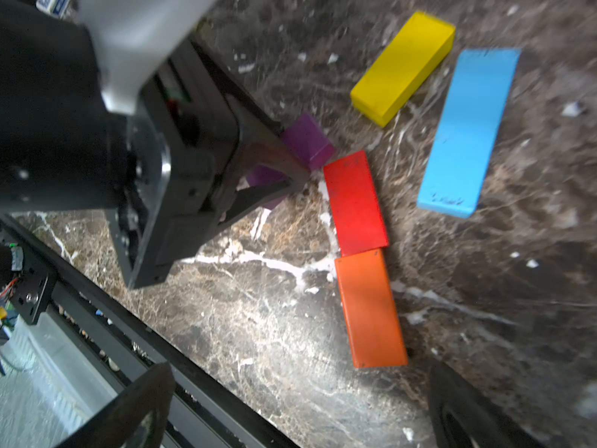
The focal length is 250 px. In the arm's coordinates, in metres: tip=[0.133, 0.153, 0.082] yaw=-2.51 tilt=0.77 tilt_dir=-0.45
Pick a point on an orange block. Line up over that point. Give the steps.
Orange block: at (370, 307)
Spot straight below the gripper: (345, 338)
Error right in the picture ≈ 0.019 m
Error up in the picture ≈ 0.019 m
Picture right, in the arm's axes = (cos(yaw), sin(yaw)) = (cos(-2.51), sin(-2.51)) = (-0.807, -0.590)
Picture up, in the arm's axes = (-sin(yaw), cos(yaw)) = (0.590, -0.807)
Move = error right × picture right + error up × picture up = 0.019 × (-0.807, -0.590) + 0.019 × (0.590, -0.807) = (-0.004, -0.027) m
Goal = tip + move = (0.133, 0.153) + (-0.004, -0.027) = (0.129, 0.126) m
Length of the move = √((-0.004)² + (-0.027)²) = 0.027 m
Lined up to begin with (within 0.02 m)? 0.027 ≥ 0.02, so no
